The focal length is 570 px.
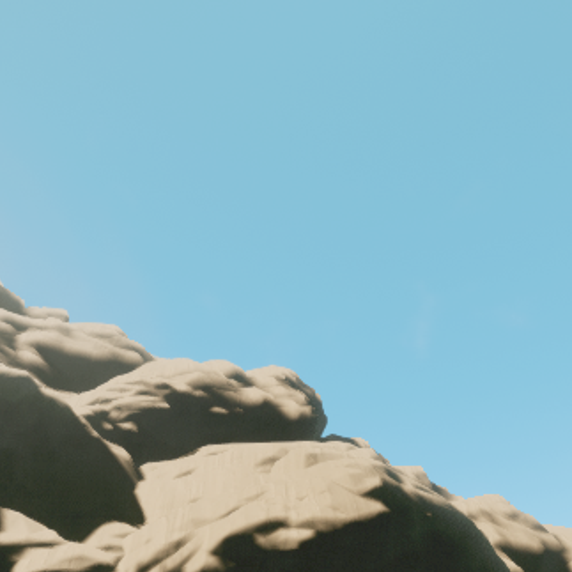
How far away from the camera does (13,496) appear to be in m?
45.5

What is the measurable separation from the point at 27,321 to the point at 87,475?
3933 centimetres

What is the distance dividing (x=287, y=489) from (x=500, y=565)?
21.9m

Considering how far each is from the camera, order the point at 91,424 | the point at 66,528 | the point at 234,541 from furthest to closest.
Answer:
the point at 91,424
the point at 66,528
the point at 234,541

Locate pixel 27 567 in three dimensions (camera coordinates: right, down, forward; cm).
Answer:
(-1640, 1821, 3529)

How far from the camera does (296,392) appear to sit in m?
78.1

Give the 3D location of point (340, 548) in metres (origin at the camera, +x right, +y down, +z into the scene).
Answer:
(4.08, 19.66, 39.32)

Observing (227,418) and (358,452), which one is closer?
(358,452)

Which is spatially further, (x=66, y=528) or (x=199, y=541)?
(x=66, y=528)

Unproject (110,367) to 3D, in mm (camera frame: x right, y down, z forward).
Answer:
(-23942, 12132, 79986)

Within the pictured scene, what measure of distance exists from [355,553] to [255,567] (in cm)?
772

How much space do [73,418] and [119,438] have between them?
16.0ft

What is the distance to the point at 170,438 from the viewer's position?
61.6m

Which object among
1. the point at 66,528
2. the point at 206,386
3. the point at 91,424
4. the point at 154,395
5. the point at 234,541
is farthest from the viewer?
the point at 206,386

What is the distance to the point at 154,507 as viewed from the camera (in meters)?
45.9

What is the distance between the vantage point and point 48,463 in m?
50.6

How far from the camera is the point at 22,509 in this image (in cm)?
4508

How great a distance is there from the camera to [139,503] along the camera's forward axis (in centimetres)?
4708

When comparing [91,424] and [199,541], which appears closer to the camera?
[199,541]

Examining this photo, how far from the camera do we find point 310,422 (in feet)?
241

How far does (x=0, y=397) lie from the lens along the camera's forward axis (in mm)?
53386

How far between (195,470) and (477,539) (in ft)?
87.6

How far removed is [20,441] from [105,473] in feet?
26.9
